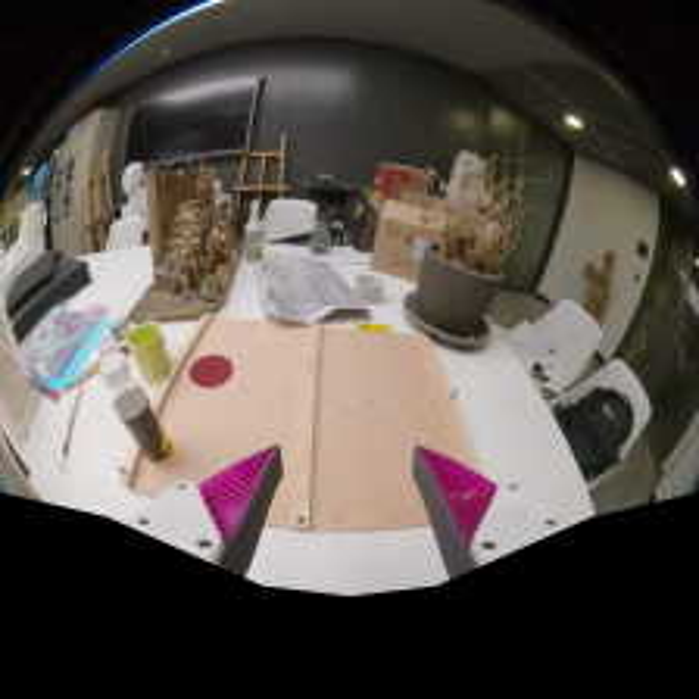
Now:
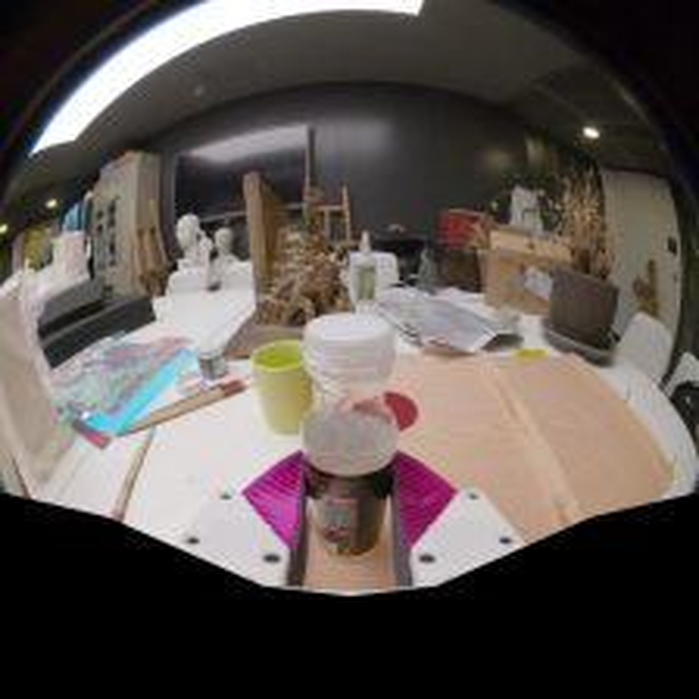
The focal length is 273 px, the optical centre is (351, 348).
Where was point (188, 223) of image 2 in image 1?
[134, 170]
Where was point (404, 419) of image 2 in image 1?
[218, 378]
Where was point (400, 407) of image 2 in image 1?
[221, 368]
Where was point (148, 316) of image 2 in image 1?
[85, 280]
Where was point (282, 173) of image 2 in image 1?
[226, 120]
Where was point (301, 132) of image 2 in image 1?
[252, 82]
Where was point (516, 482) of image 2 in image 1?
[274, 441]
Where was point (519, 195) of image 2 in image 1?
[465, 158]
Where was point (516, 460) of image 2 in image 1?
[284, 425]
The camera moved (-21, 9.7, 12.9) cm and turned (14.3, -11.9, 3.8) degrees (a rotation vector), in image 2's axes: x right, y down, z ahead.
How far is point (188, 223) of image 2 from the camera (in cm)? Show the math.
Same point in image 1: (134, 170)
Lens distortion: too large to triangulate
Depth by eye ≈ 196.4 cm
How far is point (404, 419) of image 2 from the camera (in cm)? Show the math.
Same point in image 1: (218, 378)
Lens distortion: too large to triangulate
Depth by eye ≈ 35.0 cm
